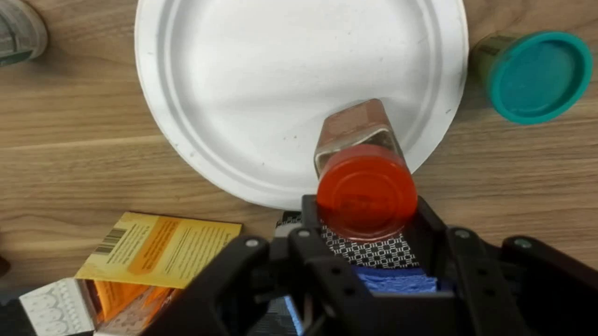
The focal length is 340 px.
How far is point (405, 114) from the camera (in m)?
0.246
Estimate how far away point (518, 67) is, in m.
0.187
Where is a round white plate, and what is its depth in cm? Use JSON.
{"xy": [254, 66], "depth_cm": 24.5}
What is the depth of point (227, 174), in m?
0.282
